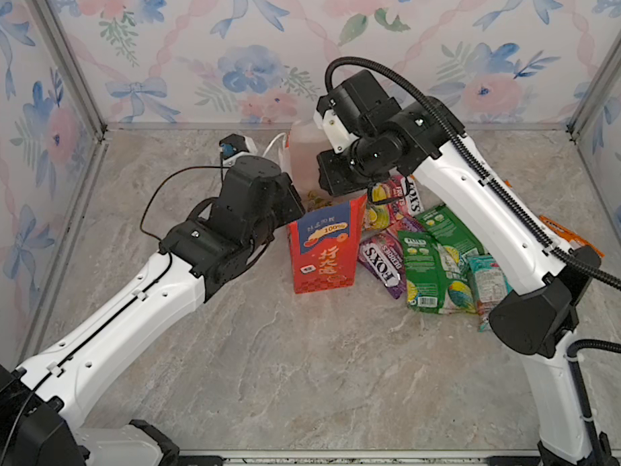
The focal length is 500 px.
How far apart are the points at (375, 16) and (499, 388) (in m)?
0.742
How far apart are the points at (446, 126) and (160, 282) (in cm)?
35.0
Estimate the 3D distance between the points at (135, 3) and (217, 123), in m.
0.346
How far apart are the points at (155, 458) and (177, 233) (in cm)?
30.2
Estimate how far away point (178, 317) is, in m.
0.527
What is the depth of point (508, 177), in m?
1.137
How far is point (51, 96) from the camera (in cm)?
107.3
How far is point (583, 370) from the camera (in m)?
0.869
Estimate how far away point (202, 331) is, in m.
0.907
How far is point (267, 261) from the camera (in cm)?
100.2
